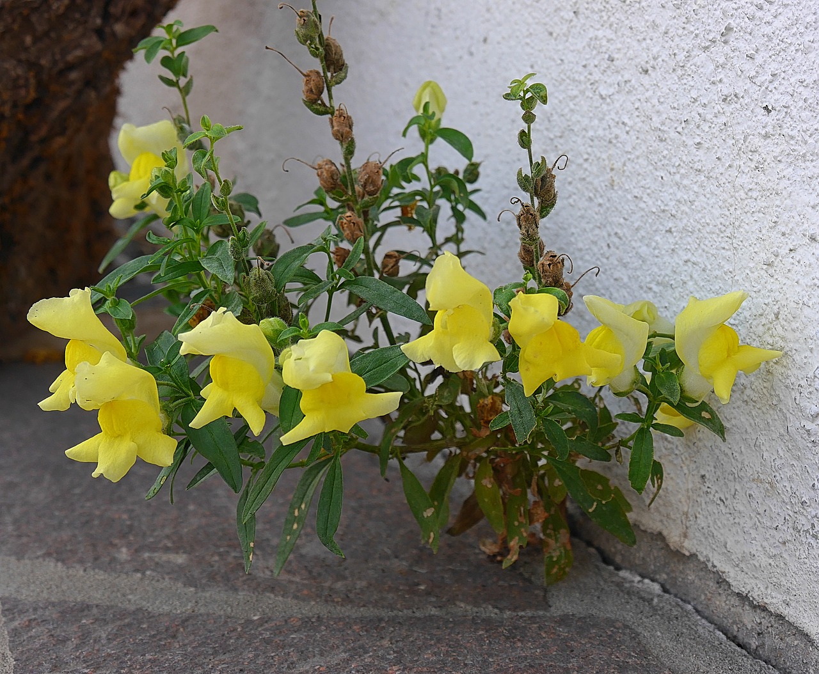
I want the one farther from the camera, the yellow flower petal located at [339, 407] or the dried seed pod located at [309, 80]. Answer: The dried seed pod
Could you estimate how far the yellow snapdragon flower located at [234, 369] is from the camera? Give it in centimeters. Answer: Roughly 32.2cm
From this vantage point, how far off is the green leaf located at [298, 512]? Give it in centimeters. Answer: Roughly 36.9cm
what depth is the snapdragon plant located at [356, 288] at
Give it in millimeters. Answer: Roughly 355mm
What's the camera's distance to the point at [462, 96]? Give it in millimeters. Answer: Roughly 478mm
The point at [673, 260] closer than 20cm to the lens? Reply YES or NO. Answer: NO
